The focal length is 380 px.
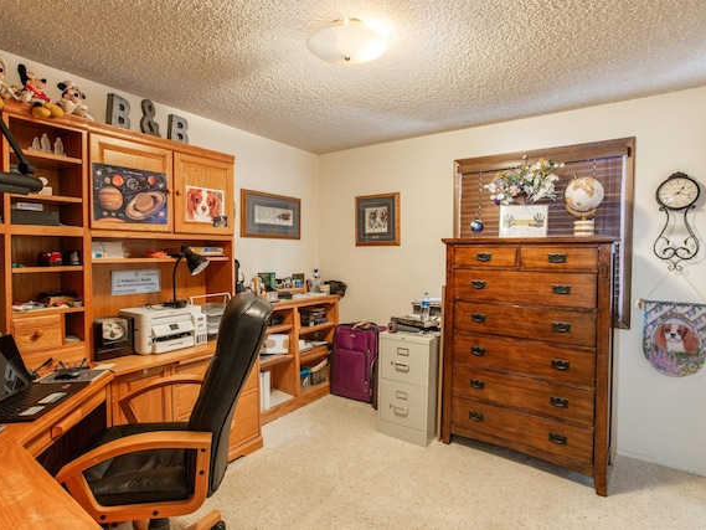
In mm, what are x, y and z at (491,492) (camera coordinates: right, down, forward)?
(797, 1304, 2208)

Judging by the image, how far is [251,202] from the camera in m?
3.41

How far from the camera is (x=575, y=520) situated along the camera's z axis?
78.0 inches

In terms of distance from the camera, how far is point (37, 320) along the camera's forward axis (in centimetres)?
183

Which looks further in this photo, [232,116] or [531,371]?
[232,116]

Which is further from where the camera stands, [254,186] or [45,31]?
[254,186]

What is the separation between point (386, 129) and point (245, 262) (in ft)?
5.55

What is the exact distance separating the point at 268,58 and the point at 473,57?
1.10 metres

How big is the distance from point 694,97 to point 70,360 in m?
3.93

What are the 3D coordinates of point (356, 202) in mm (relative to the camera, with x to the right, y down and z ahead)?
(36, -628, 3873)

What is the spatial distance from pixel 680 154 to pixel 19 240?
3929 millimetres

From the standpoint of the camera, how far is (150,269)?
258 cm

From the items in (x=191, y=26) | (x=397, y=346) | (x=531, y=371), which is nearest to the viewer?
(x=191, y=26)

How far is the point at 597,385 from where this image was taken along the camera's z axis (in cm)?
223

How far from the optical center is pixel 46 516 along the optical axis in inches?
33.2

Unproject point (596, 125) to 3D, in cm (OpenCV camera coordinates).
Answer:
(172, -98, 272)

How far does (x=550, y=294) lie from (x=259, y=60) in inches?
85.4

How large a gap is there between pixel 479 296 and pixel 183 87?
2.37m

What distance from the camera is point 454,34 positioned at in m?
1.83

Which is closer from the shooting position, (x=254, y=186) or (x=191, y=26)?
(x=191, y=26)

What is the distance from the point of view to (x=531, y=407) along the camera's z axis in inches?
95.4

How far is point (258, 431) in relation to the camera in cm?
266

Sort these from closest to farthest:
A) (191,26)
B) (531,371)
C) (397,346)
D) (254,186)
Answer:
(191,26)
(531,371)
(397,346)
(254,186)
